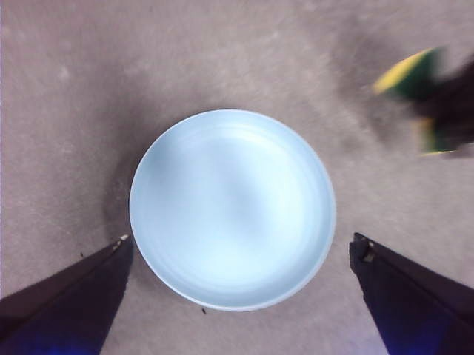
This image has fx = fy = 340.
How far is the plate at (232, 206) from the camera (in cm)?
33.8
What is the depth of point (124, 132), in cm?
35.9
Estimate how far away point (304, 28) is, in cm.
45.0
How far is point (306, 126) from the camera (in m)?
0.399
